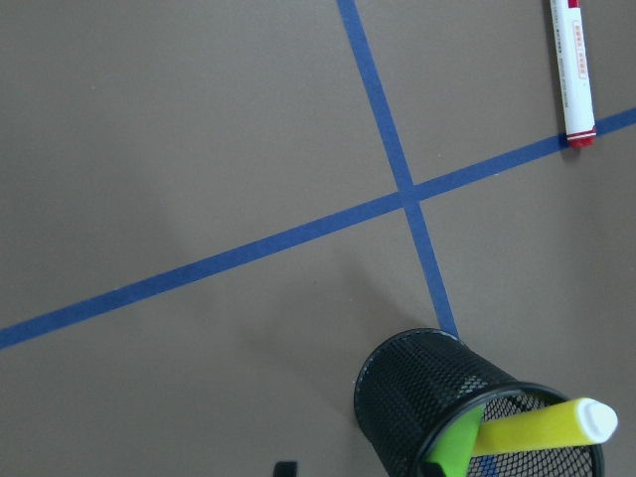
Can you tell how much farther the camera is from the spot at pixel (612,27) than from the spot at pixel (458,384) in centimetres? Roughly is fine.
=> 8cm behind.
